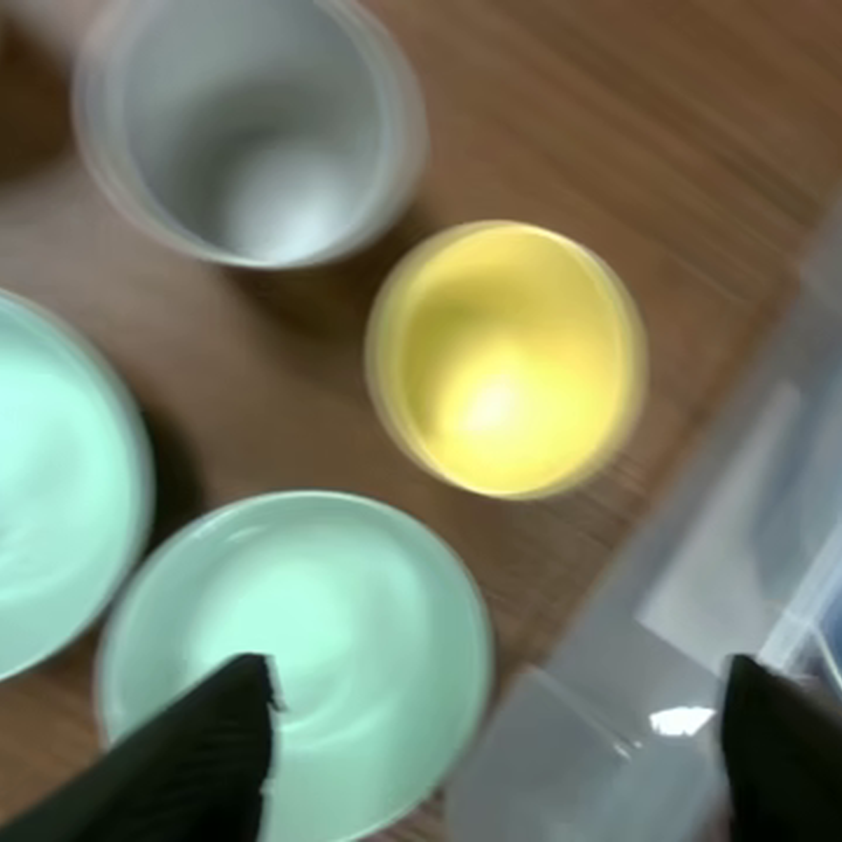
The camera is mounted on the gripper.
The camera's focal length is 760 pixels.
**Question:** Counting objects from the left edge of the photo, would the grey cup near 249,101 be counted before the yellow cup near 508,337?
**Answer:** yes

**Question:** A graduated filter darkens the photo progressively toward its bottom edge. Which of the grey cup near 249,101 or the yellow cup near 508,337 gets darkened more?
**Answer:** the yellow cup

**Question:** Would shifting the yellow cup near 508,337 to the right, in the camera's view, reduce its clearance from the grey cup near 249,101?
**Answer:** no

